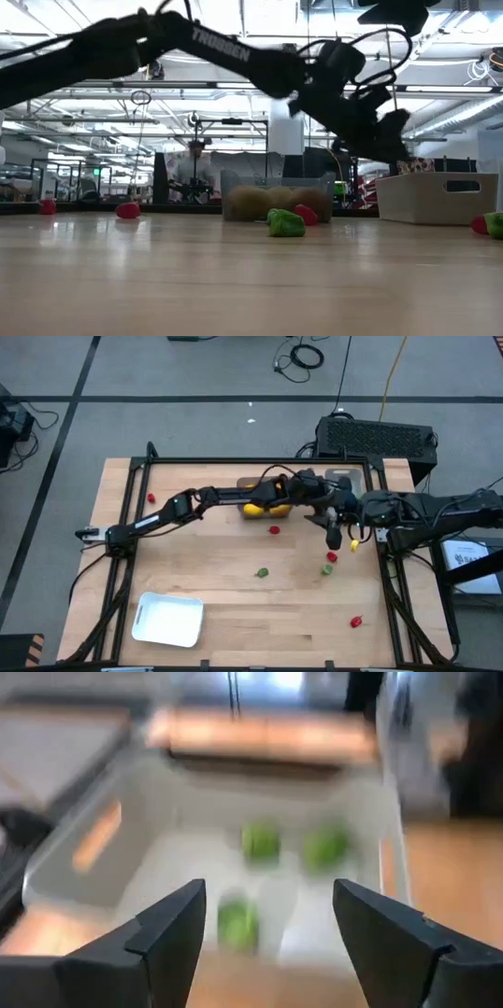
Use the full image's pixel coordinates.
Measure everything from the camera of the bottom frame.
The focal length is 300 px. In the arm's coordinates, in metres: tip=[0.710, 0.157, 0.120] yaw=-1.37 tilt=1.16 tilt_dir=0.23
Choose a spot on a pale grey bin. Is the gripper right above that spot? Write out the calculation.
Pale grey bin: at (85, 844)
Going straight down, the gripper lands at: (277, 1000)
Error right in the picture: about -0.118 m
Error up in the picture: about 0.076 m
Picture right, in the arm's axes = (cos(yaw), sin(yaw)) = (cos(-1.37), sin(-1.37)) = (0.199, -0.980)
Picture up, in the arm's axes = (-sin(yaw), cos(yaw)) = (0.980, 0.199)
Move = error right * picture right + error up * picture up = -0.118 * (0.199, -0.980) + 0.076 * (0.980, 0.199) = (0.051, 0.131) m
Target = tip + move = (0.710, 0.157) + (0.051, 0.131) = (0.761, 0.288) m
Length of the move = sqrt(0.051^2 + 0.131^2) = 0.141 m
Lined up (within 0.02 m)? 0.141 >= 0.02, so no
